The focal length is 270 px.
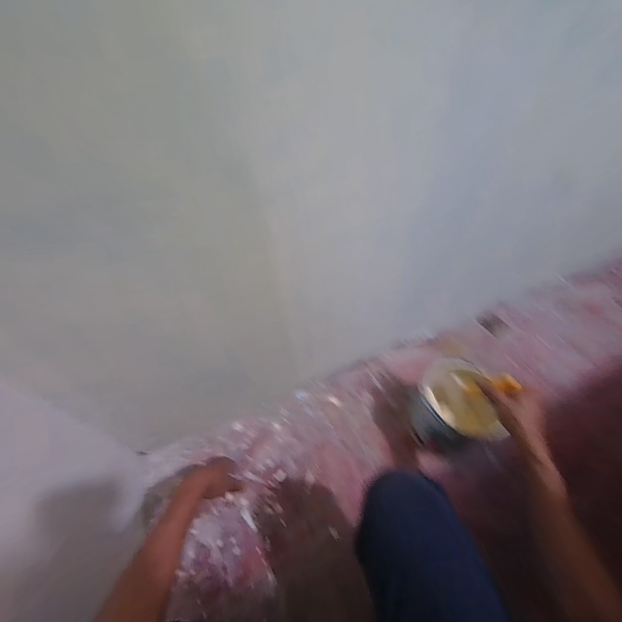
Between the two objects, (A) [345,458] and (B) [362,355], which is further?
(B) [362,355]

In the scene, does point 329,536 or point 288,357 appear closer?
point 329,536

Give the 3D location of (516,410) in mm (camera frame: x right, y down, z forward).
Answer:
(354, 171, 465)

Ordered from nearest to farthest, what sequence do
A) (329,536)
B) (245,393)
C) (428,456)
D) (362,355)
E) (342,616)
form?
1. (342,616)
2. (329,536)
3. (428,456)
4. (245,393)
5. (362,355)

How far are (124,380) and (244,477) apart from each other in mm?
371

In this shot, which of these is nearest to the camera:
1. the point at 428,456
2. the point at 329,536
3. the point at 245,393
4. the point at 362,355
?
the point at 329,536

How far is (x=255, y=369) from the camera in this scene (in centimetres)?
80.2

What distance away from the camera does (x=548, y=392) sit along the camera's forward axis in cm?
81.5

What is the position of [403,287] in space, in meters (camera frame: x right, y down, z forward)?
(0.321, -0.082, 0.936)

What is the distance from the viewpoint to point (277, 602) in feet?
1.72

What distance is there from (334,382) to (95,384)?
590 mm

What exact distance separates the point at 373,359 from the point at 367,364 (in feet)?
0.10

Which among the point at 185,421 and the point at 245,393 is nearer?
the point at 185,421

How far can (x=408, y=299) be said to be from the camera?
93.9 cm

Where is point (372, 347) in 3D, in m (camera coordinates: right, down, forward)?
(0.204, 0.123, 0.899)

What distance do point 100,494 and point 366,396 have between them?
648 millimetres

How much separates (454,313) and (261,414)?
732 mm

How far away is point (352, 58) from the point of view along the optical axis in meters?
0.69

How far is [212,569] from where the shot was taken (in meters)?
0.56

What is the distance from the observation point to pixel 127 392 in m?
0.58

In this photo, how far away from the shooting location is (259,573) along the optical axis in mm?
555

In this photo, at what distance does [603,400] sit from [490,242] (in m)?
0.60

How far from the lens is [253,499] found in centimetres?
64.6
